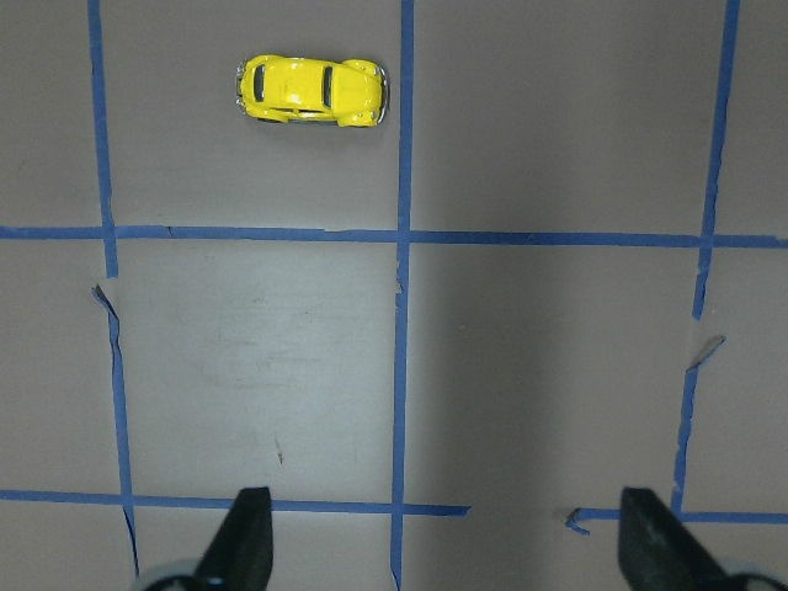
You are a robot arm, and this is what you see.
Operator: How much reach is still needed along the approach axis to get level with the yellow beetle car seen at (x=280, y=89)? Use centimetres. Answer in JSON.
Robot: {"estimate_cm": 27.4}
